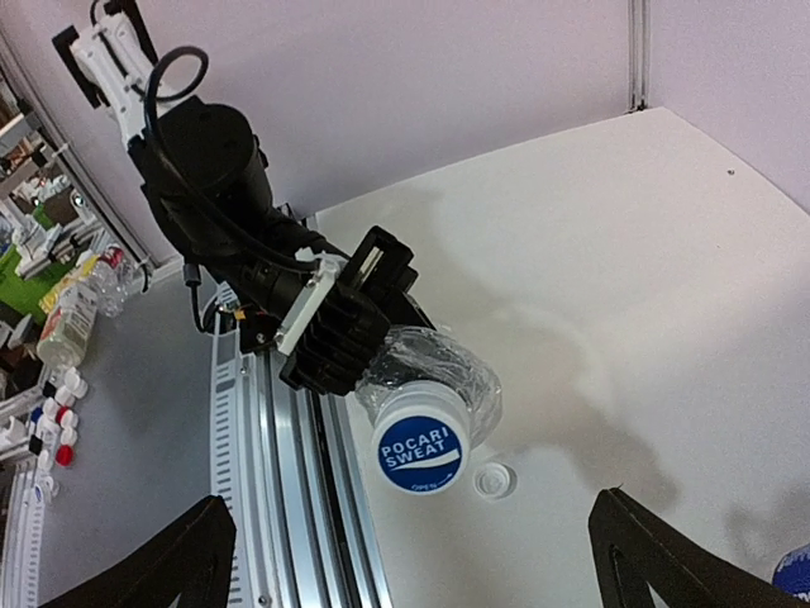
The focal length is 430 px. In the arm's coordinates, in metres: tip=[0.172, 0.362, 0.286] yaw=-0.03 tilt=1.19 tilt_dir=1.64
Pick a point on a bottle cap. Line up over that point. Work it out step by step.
Bottle cap: pixel (420, 440)
Spot straight below the gripper: (496, 591)
Gap right in the image ≈ 0.001 m
Gap up in the image ≈ 0.026 m
Image right, in the arm's axes = (cos(yaw), sin(yaw)) = (cos(-0.03), sin(-0.03)) = (1.000, -0.030)
Image up, in the arm's axes = (-sin(yaw), cos(yaw)) = (0.030, 1.000)
Move = gap right · image right + gap up · image up = 0.001 · (1.000, -0.030) + 0.026 · (0.030, 1.000) = (0.002, 0.026) m
Target = tip + move = (0.172, 0.362) + (0.002, 0.026) = (0.174, 0.388) m
Distance to move = √(0.002² + 0.026²) = 0.026 m
Already lined up (within 0.02 m)? 0.026 ≥ 0.02, so no
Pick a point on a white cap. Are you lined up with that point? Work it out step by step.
White cap: pixel (494, 481)
Spot straight below the gripper: (496, 591)
Gap right in the image ≈ 0.008 m
Gap up in the image ≈ 0.097 m
Image right, in the arm's axes = (cos(yaw), sin(yaw)) = (cos(-0.03), sin(-0.03)) = (1.000, -0.030)
Image up, in the arm's axes = (-sin(yaw), cos(yaw)) = (0.030, 1.000)
Move = gap right · image right + gap up · image up = 0.008 · (1.000, -0.030) + 0.097 · (0.030, 1.000) = (0.011, 0.097) m
Target = tip + move = (0.172, 0.362) + (0.011, 0.097) = (0.183, 0.459) m
Distance to move = √(0.011² + 0.097²) = 0.098 m
Lined up (within 0.02 m)? 0.098 ≥ 0.02, so no
